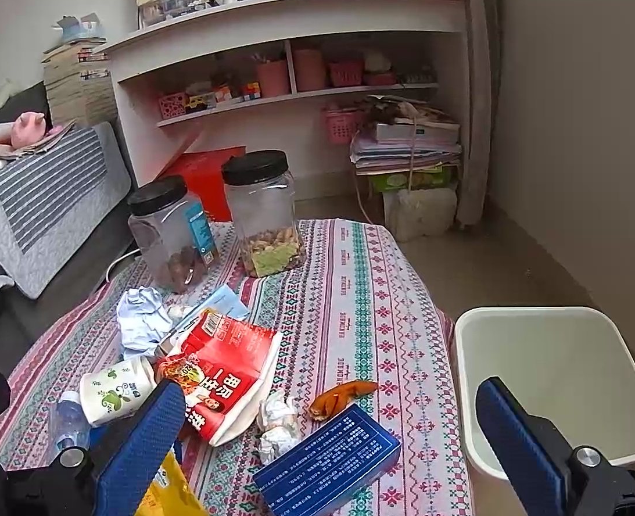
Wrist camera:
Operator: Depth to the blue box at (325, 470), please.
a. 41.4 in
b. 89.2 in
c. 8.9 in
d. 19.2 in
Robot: c
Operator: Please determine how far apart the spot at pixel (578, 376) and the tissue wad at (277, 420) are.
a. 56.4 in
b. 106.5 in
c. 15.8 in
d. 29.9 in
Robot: c
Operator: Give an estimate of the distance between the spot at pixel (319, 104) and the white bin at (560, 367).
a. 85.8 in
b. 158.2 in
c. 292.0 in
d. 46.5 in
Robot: d
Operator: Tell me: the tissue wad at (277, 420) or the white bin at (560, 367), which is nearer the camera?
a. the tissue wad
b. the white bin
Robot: a
